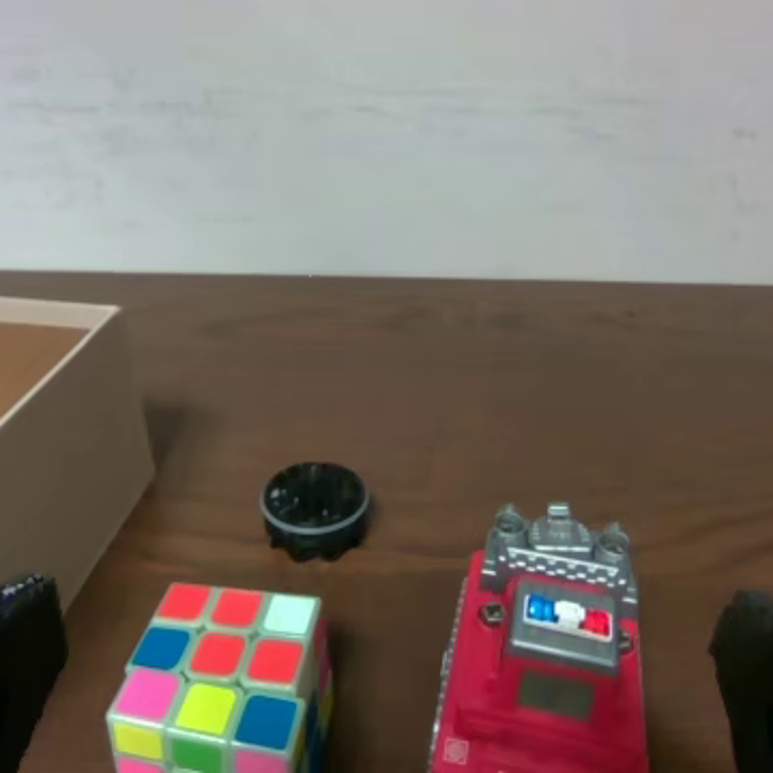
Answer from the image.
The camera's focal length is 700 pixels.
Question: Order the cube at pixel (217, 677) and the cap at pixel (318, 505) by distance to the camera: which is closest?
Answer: cube

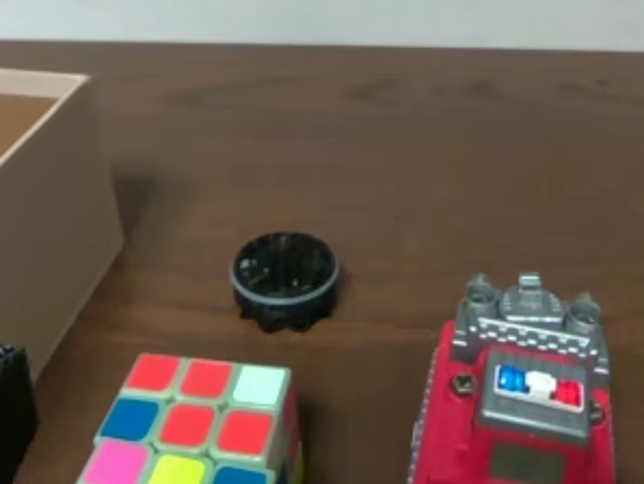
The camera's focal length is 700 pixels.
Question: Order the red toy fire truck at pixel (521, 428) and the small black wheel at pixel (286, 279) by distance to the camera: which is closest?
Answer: red toy fire truck

